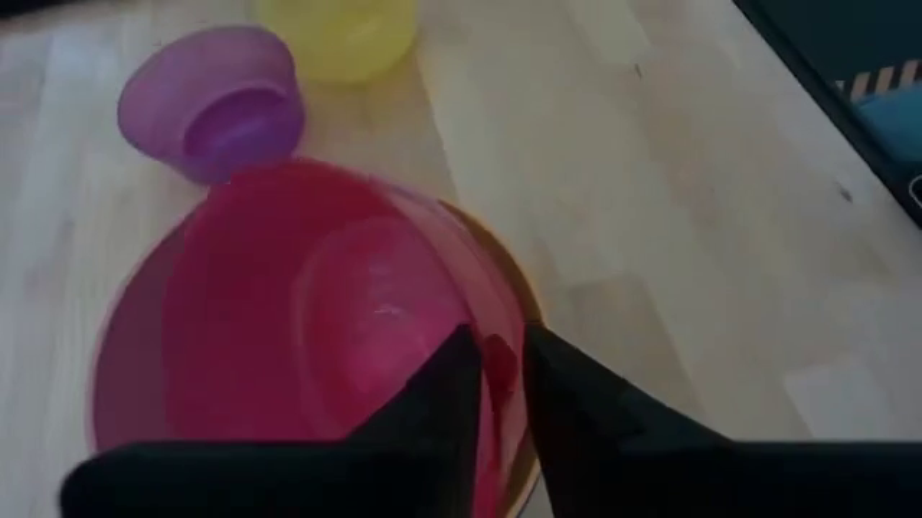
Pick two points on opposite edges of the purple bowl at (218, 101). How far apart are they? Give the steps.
True span ≈ 11.4 cm
Opposite edges: (124, 137), (294, 73)
Span in pixels = sqrt((294 - 124)^2 + (137 - 73)^2) = 182 px
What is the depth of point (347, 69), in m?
0.355
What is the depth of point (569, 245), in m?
0.278
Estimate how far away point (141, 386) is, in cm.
16.6
